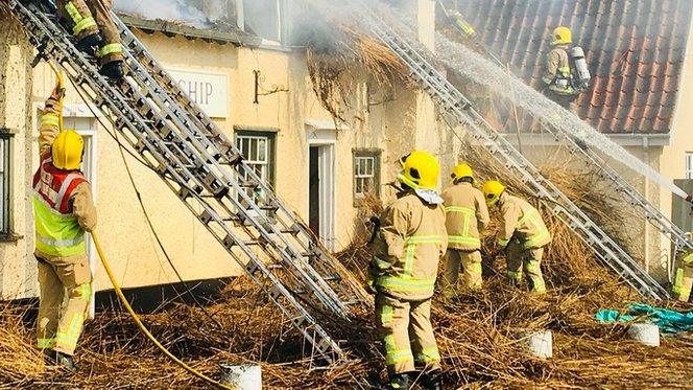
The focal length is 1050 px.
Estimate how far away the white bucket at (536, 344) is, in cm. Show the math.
Endpoints: (518, 341), (553, 341)
Actual size ≈ 30.3 cm
Size in the image = 553 - 518 = 35 px
Depth = focal length * actual size / size in the image = 1050 * 30.3 / 35 = 909.0 cm
